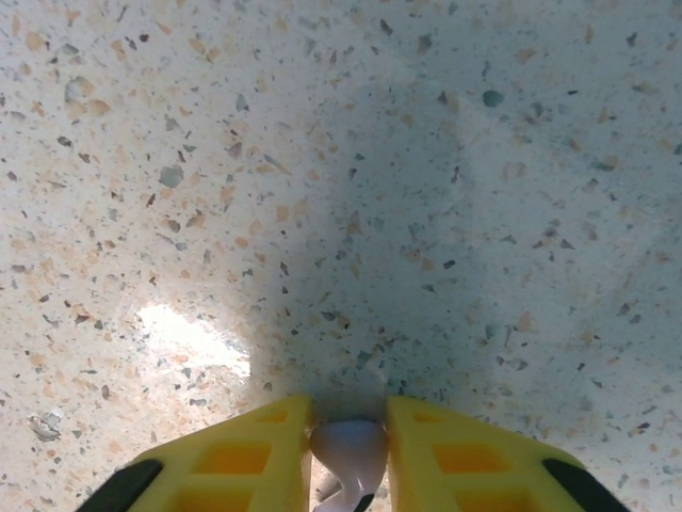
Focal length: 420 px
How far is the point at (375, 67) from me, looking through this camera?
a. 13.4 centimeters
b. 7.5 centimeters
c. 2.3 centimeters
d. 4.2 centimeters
b

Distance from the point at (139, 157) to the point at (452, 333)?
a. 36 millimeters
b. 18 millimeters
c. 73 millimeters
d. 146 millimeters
c

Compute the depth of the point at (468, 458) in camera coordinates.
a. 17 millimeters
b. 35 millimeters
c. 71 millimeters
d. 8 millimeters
c

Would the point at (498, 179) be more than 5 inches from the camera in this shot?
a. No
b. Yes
a

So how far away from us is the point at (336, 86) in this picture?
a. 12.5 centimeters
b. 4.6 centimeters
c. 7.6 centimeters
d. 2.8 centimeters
c

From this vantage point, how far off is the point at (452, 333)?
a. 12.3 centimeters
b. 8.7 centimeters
b

